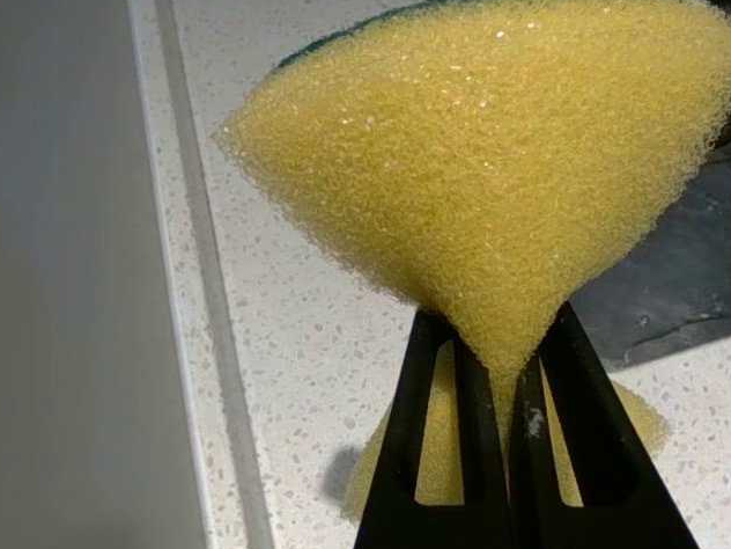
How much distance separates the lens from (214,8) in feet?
1.66

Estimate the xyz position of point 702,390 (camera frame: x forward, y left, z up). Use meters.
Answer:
(0.327, -0.154, -0.053)

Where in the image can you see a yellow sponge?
[497,158]

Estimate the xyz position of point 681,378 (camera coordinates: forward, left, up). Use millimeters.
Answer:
(331, -146, -48)

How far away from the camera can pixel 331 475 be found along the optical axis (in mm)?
352

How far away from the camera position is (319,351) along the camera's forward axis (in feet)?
1.27

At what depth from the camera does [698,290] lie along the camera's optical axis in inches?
23.28

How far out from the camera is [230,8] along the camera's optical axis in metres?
0.50

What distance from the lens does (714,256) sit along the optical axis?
23.80 inches

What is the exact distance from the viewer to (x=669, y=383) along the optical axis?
33.1cm

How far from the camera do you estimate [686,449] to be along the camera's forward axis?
315 mm
